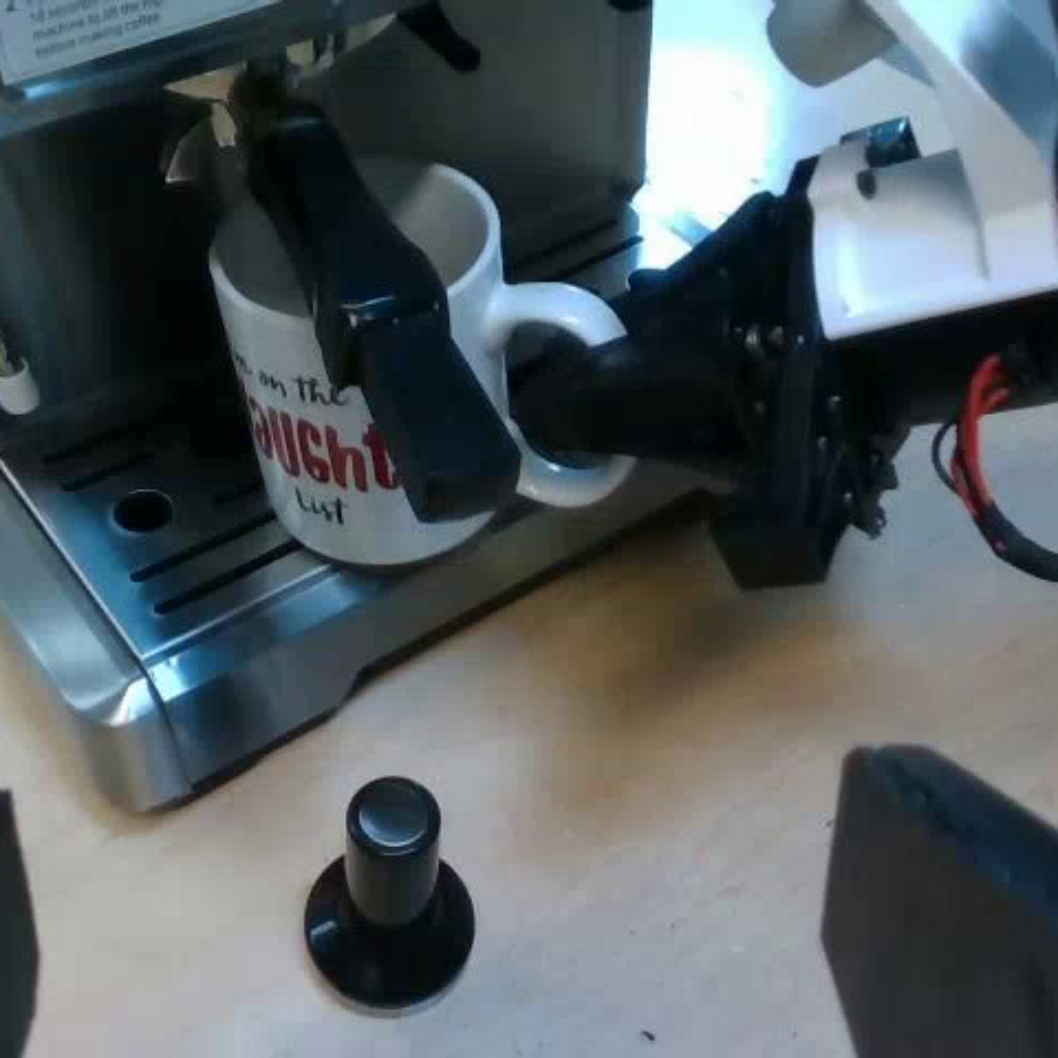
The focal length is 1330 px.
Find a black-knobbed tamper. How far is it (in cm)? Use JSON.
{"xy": [391, 893], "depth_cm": 35.4}
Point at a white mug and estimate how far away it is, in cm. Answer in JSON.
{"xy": [309, 441], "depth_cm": 37.2}
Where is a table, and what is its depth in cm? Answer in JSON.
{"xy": [662, 706], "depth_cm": 45.2}
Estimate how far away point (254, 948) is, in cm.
39.1
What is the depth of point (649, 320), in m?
0.339
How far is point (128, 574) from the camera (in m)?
0.412
